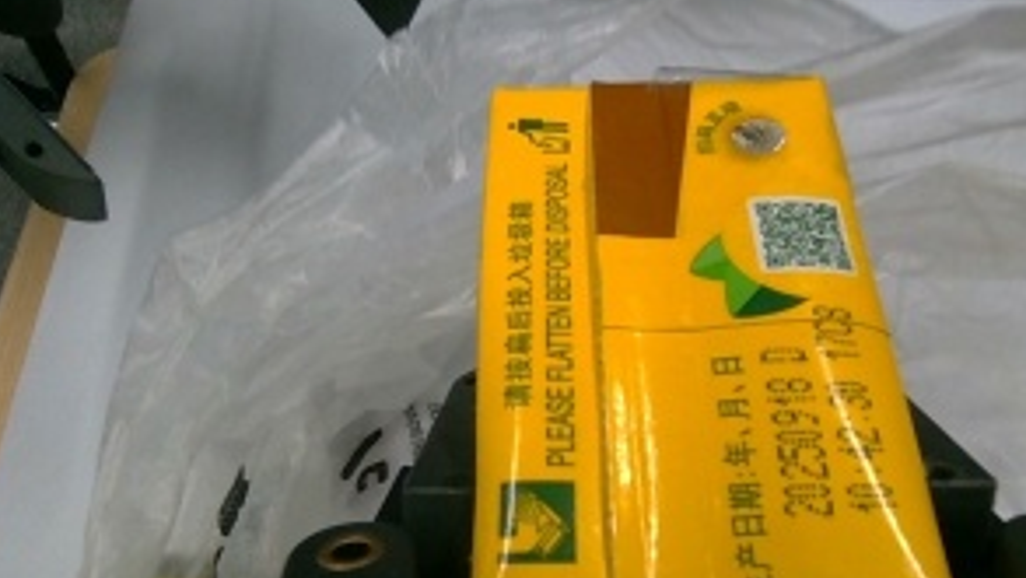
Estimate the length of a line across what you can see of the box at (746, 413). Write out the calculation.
Real size ~ 4.1 cm
Opposite edges: (479, 424), (906, 407)
Size in the image = sqrt((906 - 479)**2 + (424 - 407)**2) = 427 px
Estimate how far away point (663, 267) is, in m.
0.08
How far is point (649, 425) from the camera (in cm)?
7.3
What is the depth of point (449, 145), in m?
0.16
